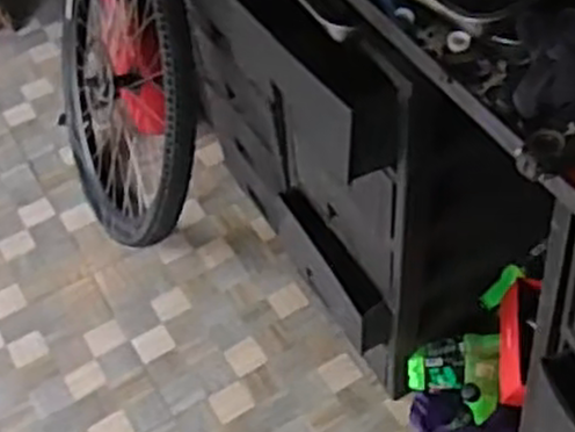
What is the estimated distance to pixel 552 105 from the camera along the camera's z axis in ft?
2.567

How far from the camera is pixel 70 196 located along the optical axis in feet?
6.568

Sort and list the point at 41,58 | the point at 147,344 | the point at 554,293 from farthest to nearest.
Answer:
1. the point at 41,58
2. the point at 147,344
3. the point at 554,293

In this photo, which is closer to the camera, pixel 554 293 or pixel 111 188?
pixel 554 293

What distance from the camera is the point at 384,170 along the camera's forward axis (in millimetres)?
1153

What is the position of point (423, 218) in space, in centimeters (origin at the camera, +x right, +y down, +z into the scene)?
(19.1, 0.4, 117.9)

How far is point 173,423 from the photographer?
161.4 centimetres

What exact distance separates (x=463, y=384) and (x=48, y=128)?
3.984 feet

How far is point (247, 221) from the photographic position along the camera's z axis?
189.6 cm

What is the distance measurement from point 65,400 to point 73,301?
0.221 metres

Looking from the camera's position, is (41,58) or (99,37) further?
(41,58)

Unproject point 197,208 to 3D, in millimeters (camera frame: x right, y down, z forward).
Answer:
(-187, -16, 1940)

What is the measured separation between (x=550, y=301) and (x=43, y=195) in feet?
4.499

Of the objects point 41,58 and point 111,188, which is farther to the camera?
point 41,58

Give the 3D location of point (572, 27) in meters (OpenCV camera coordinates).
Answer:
(0.263, -0.175, 0.758)

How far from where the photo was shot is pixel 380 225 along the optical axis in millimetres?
1275

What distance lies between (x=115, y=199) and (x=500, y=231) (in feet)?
2.769

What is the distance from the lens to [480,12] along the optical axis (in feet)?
2.570

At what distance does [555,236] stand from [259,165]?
90.9cm

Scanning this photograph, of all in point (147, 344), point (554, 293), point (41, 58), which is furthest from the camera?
point (41, 58)

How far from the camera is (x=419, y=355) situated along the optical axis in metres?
1.458

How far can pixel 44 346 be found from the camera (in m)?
1.766

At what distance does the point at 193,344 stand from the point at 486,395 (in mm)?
603
